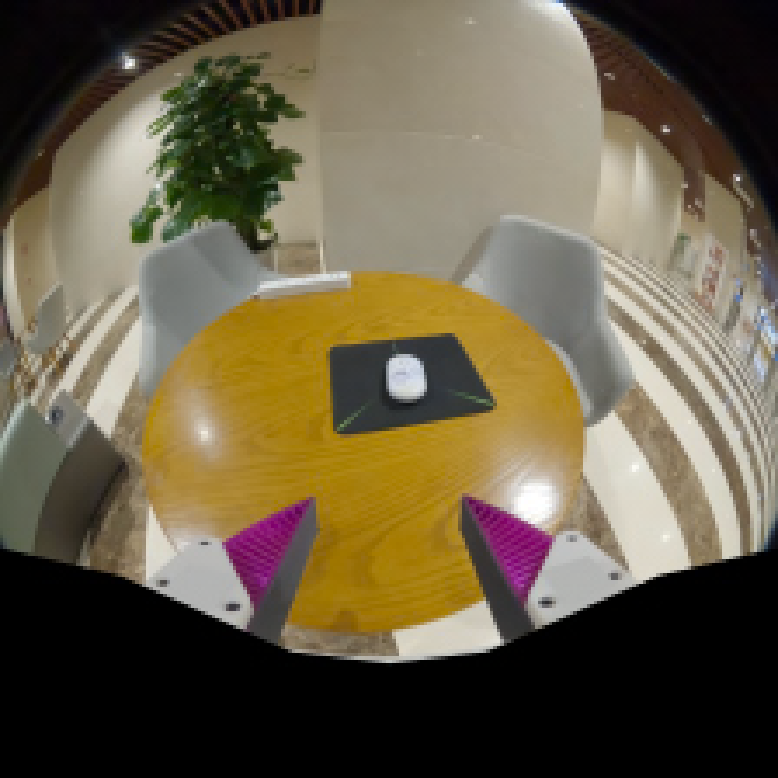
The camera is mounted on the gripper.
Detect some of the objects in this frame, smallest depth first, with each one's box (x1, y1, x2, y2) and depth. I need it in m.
1. white computer mouse: [386, 354, 427, 403]; 0.473 m
2. black mouse pad: [330, 333, 497, 434]; 0.511 m
3. white rectangular box: [254, 271, 351, 299]; 0.702 m
4. gray chair: [139, 222, 281, 399]; 0.988 m
5. gray chair: [462, 215, 636, 427]; 1.054 m

